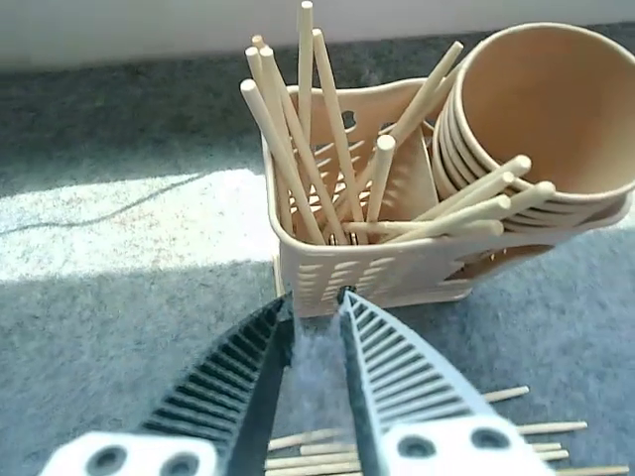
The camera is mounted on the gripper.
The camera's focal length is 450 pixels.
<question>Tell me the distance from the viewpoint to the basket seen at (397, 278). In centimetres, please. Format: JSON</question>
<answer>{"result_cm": 23.5}</answer>
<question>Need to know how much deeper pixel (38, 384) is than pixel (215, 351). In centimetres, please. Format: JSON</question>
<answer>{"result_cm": 18.4}</answer>
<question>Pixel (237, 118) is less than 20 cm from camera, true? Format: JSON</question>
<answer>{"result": false}</answer>
